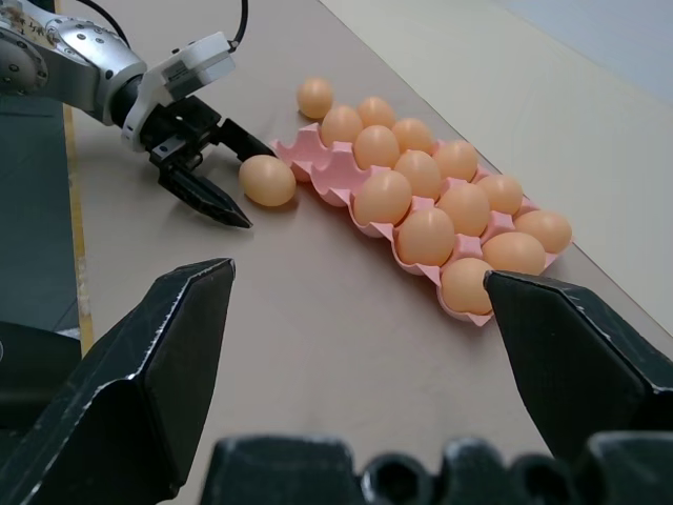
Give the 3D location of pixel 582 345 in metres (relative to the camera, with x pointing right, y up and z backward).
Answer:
(0.042, -0.016, -0.068)

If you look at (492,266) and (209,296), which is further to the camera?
(492,266)

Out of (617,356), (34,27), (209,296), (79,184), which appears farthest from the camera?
(79,184)

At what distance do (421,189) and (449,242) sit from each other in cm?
5.5

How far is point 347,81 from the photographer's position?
50.7 cm

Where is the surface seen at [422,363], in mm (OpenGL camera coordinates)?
(56, -70, -256)

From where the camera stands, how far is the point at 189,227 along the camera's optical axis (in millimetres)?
313

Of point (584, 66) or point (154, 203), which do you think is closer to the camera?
point (154, 203)

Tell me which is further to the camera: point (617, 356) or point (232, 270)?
point (232, 270)

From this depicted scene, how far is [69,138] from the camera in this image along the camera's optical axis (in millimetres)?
371

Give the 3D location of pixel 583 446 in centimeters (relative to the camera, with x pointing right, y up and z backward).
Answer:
(4.2, -3.3, -6.8)

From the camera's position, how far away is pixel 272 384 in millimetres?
234

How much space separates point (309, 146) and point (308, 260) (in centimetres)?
11.8

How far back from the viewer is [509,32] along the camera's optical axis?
2.365 feet

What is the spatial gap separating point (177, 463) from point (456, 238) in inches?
10.27

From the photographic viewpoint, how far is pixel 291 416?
0.223 m

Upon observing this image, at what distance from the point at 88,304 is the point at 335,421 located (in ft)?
0.556

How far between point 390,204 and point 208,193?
0.135 meters

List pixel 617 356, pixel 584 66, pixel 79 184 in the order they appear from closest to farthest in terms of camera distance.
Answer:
1. pixel 617 356
2. pixel 79 184
3. pixel 584 66

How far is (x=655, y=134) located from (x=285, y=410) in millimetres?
570

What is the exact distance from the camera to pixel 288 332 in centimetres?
25.9

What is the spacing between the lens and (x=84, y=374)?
57 millimetres

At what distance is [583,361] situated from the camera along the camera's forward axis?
0.068 m
